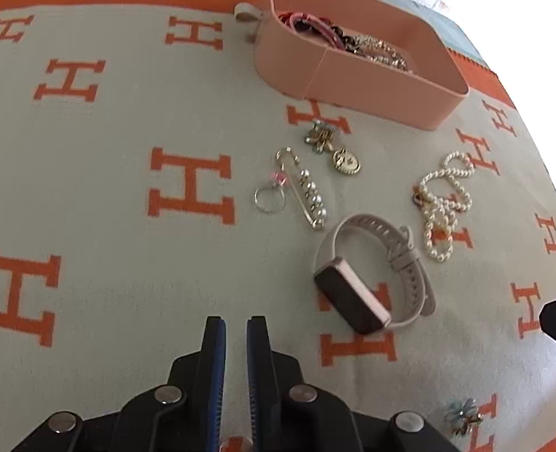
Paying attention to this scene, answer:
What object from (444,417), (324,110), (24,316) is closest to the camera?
(24,316)

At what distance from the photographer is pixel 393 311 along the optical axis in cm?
20.4

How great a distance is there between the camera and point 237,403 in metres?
0.155

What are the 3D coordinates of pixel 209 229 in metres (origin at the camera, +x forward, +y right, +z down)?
(0.192, -0.038, 0.002)

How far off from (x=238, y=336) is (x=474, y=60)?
0.547m

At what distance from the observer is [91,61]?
8.78 inches

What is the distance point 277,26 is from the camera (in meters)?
0.219

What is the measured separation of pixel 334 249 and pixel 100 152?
154 mm

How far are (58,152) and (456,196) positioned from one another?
0.306 metres

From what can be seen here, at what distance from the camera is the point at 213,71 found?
0.251 metres

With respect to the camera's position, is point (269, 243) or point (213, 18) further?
point (213, 18)

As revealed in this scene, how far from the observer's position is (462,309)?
8.73 inches

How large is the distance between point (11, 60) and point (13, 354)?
0.238 meters

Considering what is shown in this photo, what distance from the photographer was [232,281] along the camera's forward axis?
18.3cm

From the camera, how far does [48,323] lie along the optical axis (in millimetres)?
142

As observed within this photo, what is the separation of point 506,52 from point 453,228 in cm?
49.5

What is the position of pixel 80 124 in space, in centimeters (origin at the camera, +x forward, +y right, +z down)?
(19.6, -12.9, -6.8)

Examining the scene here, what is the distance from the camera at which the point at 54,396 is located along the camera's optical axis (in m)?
0.127

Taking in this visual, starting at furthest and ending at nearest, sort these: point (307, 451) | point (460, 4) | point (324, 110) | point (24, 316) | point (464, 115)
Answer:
point (460, 4) > point (464, 115) > point (324, 110) > point (24, 316) > point (307, 451)

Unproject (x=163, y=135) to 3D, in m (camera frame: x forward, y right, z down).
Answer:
(0.211, -0.073, -0.059)

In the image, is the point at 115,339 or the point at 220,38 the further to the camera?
the point at 220,38

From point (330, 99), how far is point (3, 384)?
0.294m

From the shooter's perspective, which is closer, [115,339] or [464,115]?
[115,339]
